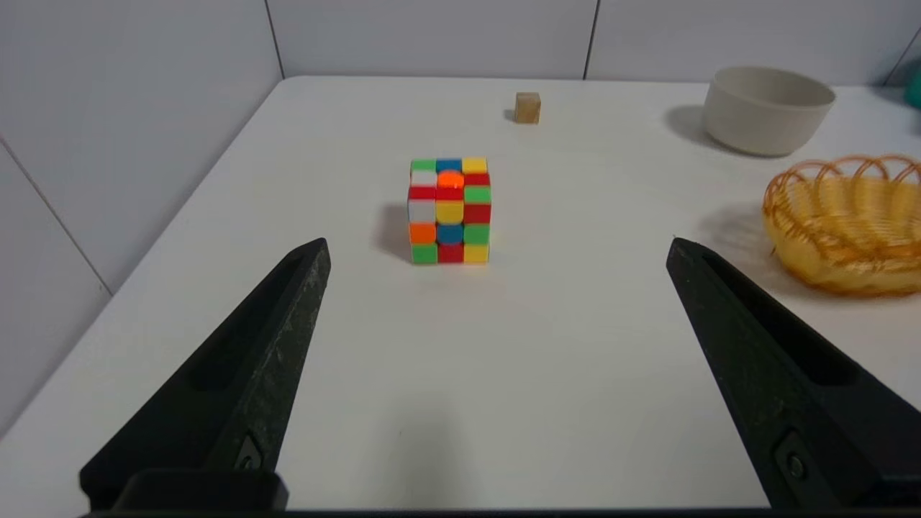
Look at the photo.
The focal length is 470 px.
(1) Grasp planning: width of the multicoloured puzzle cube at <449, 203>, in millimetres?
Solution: 54 mm
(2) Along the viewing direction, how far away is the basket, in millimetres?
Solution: 362 mm
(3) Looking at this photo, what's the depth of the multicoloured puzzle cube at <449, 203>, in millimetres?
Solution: 303 mm
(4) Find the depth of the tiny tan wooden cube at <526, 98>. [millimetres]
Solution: 500 mm
